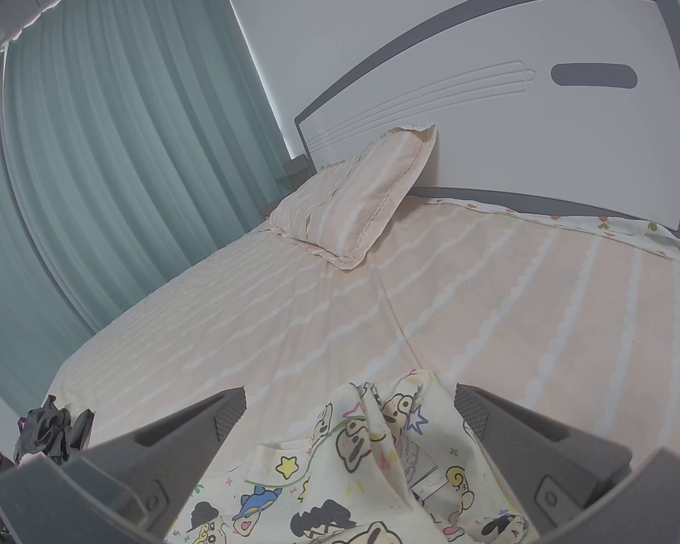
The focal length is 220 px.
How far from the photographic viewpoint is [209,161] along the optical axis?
1201 mm

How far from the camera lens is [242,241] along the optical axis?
1.023 metres

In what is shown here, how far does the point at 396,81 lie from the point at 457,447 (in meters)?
0.750

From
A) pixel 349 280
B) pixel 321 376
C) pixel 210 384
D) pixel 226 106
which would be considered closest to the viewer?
pixel 321 376

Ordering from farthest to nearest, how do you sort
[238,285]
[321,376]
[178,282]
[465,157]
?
[178,282], [238,285], [465,157], [321,376]

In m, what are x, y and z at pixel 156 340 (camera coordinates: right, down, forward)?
(-0.495, 0.179, 0.486)

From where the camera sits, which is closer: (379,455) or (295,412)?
(379,455)

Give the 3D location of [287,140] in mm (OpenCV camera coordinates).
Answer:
(-353, -876, 1355)

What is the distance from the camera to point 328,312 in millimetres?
346

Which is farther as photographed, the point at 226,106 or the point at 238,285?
the point at 226,106

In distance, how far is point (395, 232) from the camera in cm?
49.8

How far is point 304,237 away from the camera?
60.0 centimetres

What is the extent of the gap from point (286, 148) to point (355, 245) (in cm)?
130.6

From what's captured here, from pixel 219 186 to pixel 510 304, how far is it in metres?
1.538

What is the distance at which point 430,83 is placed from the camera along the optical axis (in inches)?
16.51

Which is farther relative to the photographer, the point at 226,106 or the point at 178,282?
the point at 226,106

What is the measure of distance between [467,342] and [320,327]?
199 mm

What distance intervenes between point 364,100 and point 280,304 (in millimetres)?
688

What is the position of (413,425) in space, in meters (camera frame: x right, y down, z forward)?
(0.061, 0.128, 0.159)

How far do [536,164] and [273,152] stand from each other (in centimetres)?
151.8

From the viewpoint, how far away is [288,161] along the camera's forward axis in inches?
56.87

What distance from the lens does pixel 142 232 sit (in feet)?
3.539

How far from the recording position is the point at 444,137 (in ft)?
1.581
